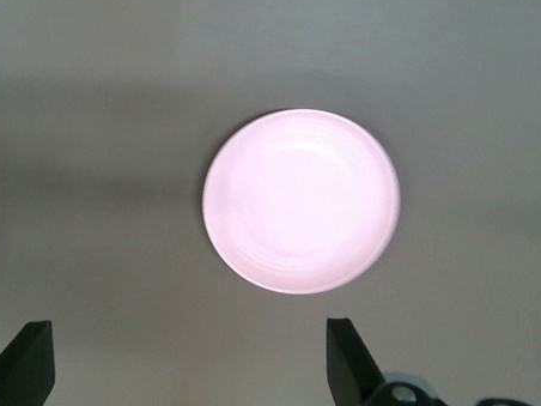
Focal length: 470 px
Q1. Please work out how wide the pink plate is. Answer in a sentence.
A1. Side to side, the width of the pink plate is about 20.1 centimetres.

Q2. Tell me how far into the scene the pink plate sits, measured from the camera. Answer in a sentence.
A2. Measured from the camera, the pink plate is 48.8 centimetres away.

